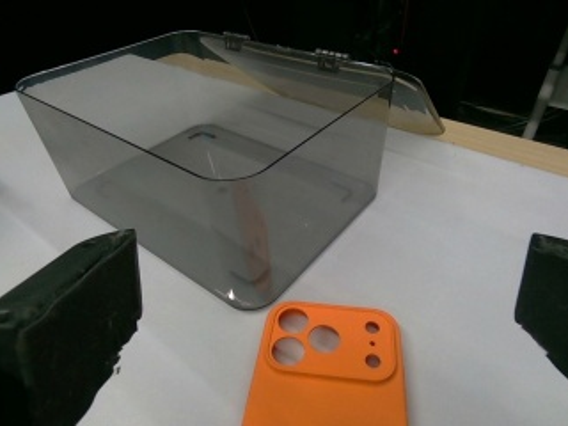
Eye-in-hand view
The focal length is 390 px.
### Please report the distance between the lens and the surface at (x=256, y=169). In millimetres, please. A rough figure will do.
approximately 354 millimeters

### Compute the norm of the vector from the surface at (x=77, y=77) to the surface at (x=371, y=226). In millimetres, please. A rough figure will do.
approximately 262 millimeters

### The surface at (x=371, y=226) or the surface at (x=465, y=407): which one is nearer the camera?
the surface at (x=465, y=407)

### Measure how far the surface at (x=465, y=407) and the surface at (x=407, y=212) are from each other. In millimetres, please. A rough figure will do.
approximately 149 millimeters

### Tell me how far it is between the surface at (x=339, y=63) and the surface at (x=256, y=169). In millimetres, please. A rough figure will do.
approximately 117 millimeters

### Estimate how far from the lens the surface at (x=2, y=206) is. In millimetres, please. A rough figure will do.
approximately 330 millimeters

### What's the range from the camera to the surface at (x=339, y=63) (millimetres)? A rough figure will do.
approximately 295 millimeters

